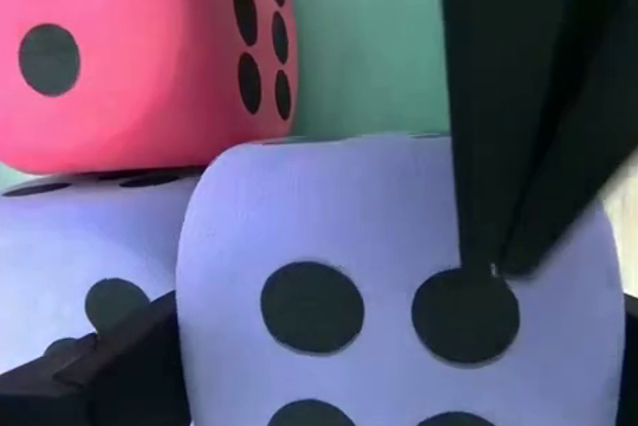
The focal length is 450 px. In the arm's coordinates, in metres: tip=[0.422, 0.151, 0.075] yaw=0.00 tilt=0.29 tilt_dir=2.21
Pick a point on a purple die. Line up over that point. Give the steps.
Purple die: pixel (394, 303)
Where the gripper would land: (385, 288)
Gap right in the picture ≈ 0.004 m
Gap up in the picture ≈ 0.007 m (measured parallel to the ground, though from here the point appears below the landing spot)
Picture right, in the arm's axes = (cos(yaw), sin(yaw)) = (cos(0.00), sin(0.00)) = (1.000, 0.000)
Picture up, in the arm's axes = (-sin(yaw), cos(yaw)) = (0.000, 1.000)
Move = gap right × picture right + gap up × picture up = 0.004 × (1.000, 0.000) + 0.007 × (0.000, 1.000) = (0.004, 0.007) m
New position = tip + move = (0.422, 0.151) + (0.004, 0.007) = (0.426, 0.158) m
Length of the move = √(0.004² + 0.007²) = 0.008 m
Lined up to begin with (within 0.02 m)? 0.008 < 0.02, so yes
